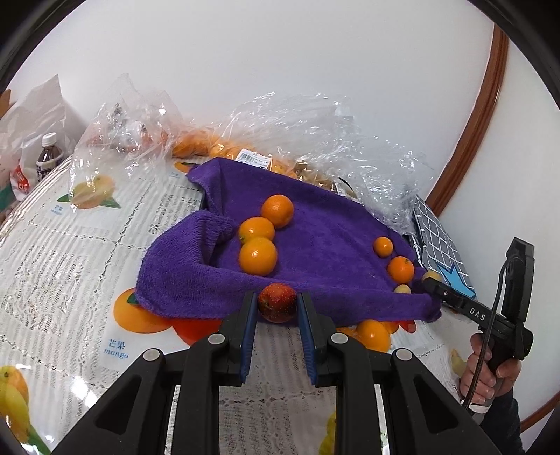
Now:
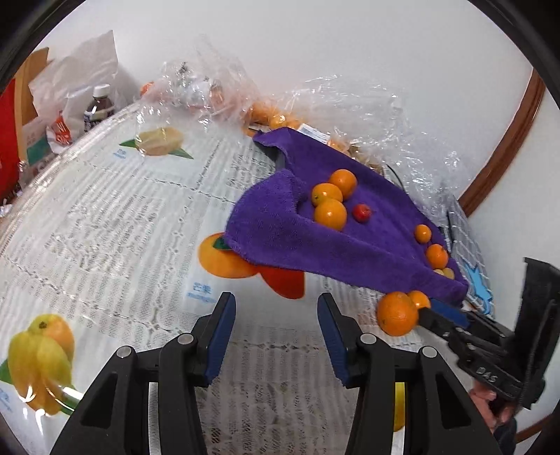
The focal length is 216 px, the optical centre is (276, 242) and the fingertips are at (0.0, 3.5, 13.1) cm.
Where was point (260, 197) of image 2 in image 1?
[165, 248]
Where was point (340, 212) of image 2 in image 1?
[267, 250]
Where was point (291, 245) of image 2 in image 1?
[202, 295]
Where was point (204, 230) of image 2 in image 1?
[121, 286]
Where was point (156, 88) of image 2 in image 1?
[87, 137]
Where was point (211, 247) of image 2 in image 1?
[125, 303]
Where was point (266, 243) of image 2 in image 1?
[175, 295]
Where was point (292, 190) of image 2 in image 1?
[202, 233]
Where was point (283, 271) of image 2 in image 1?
[199, 321]
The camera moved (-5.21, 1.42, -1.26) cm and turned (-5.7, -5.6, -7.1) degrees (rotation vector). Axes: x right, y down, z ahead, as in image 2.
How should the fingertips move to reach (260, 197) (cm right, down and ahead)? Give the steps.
Match in image 1: (165, 248)
Lens distortion: too large to triangulate
Estimated depth ≈ 15.5 cm
Right of the camera = (x - centre x) · depth / focal length = (260 - 276) · 15.5 / 216 = -1.1 cm
Down from the camera = (y - centre y) · depth / focal length = (197 - 242) · 15.5 / 216 = -3.2 cm
From the fingertips = (right, down, depth) - fingertips = (-1.1, -3.2, 15.5) - (0.0, 3.5, 13.1) = (-1.1, -6.7, 2.4) cm
Between the fingers? no
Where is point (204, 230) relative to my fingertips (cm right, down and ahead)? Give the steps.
Match in image 1: (121, 286)
Lens distortion: too large to triangulate
Estimated depth ≈ 15.4 cm
Right of the camera ≈ -5.3 cm
Down from the camera ≈ -0.9 cm
From the fingertips = (right, down, depth) - fingertips = (-5.3, -0.9, 15.4) - (0.0, 3.5, 13.1) = (-5.3, -4.4, 2.3) cm
Between the fingers? no
